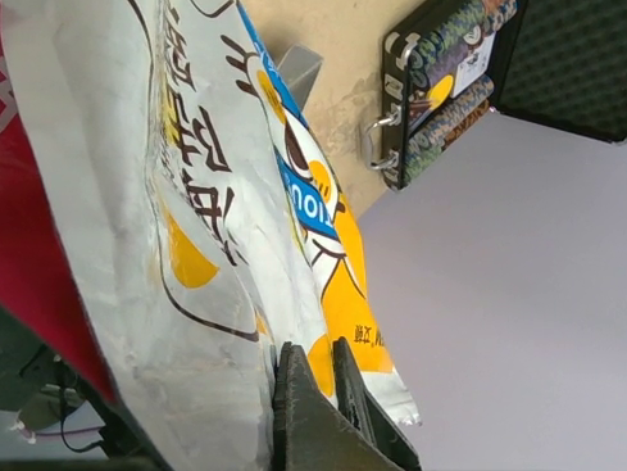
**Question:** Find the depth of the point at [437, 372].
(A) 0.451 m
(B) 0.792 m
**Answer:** B

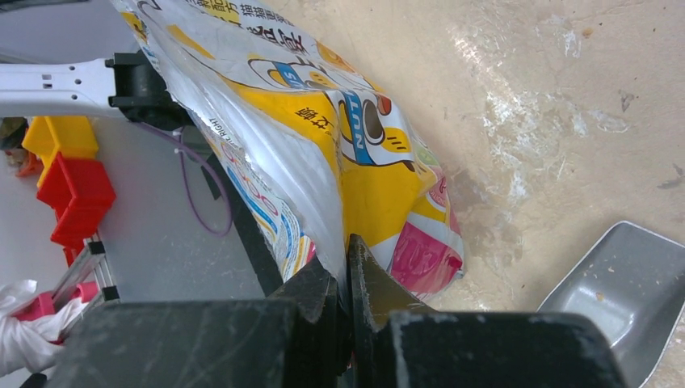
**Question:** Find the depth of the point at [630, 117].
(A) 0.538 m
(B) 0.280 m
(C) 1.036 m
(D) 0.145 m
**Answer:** B

